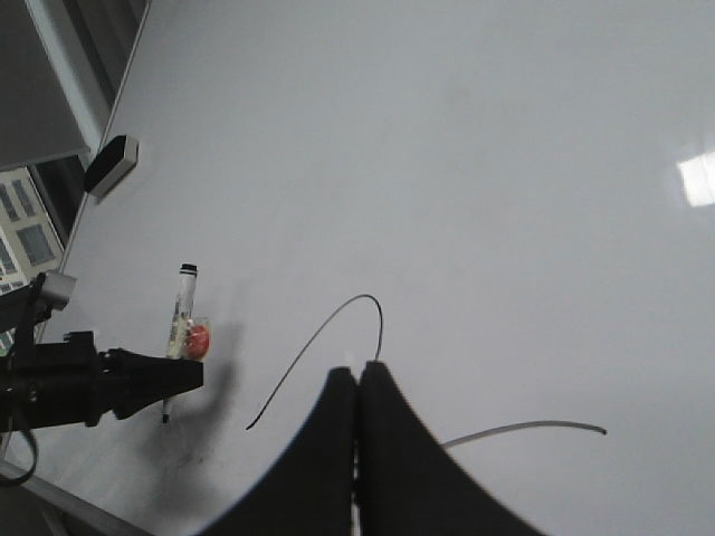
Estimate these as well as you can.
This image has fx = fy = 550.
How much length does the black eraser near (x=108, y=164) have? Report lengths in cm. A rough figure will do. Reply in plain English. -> 10 cm end to end.
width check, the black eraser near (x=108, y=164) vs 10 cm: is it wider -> no
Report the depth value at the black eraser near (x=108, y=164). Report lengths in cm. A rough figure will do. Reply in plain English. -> The depth is 74 cm.
